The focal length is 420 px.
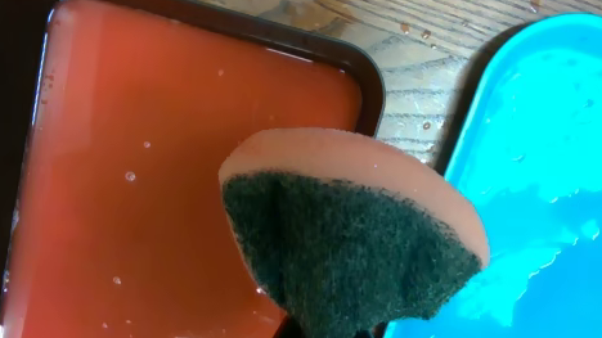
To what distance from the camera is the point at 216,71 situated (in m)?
0.230

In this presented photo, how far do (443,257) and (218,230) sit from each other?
0.181 meters

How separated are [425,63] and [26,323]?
27.9 cm

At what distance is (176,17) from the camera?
222 millimetres

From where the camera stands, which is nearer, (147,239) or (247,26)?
(247,26)

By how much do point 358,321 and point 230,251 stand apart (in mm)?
176

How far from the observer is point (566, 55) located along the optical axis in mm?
218

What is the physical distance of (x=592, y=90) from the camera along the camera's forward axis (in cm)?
22.0

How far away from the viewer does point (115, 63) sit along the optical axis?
23.2 centimetres

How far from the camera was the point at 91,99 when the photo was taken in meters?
0.235

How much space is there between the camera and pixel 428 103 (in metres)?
0.229

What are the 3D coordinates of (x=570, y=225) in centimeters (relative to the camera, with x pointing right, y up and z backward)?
(15.5, -3.2, -23.0)

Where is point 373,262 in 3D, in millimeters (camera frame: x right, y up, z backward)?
(14, -17, -77)

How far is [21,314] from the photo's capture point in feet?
0.835

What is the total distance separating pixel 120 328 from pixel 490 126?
24.7 cm

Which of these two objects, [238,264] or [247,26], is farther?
[238,264]

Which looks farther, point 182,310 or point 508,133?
point 182,310

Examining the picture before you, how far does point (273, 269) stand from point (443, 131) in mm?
176

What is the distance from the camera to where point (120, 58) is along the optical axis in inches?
9.11

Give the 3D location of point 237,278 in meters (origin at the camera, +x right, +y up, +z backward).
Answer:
(-0.037, -0.064, -0.246)

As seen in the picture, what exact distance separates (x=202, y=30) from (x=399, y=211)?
0.186 meters
